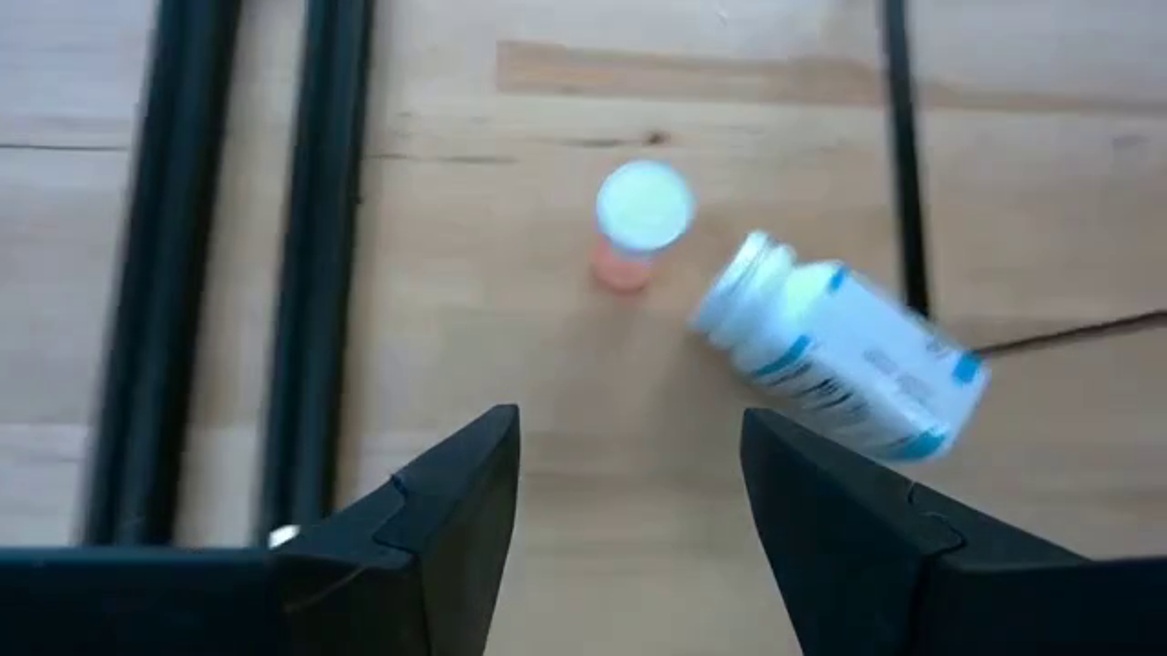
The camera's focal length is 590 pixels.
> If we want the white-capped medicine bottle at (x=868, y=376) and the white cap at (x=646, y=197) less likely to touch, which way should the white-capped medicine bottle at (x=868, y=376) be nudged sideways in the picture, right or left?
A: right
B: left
A
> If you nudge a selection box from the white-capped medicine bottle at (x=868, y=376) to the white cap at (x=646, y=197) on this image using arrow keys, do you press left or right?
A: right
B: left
B
